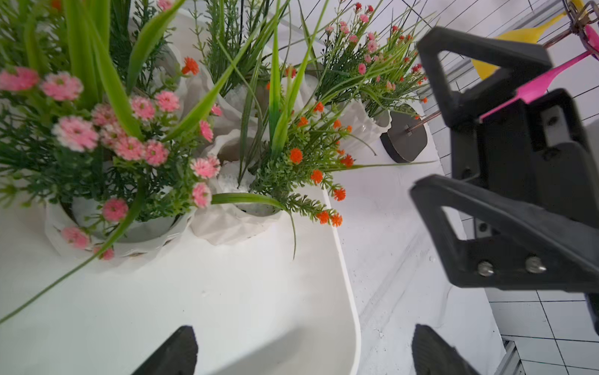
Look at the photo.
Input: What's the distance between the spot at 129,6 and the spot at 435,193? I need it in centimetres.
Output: I'd say 19.4 centimetres.
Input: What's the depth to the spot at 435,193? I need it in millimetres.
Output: That's 104 millimetres.
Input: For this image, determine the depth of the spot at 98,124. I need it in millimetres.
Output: That's 98 millimetres.
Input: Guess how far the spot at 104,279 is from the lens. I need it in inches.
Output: Its depth is about 7.5 inches.
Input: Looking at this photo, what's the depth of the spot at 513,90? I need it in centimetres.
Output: Around 16.3 centimetres.
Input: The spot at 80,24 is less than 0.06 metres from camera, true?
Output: No
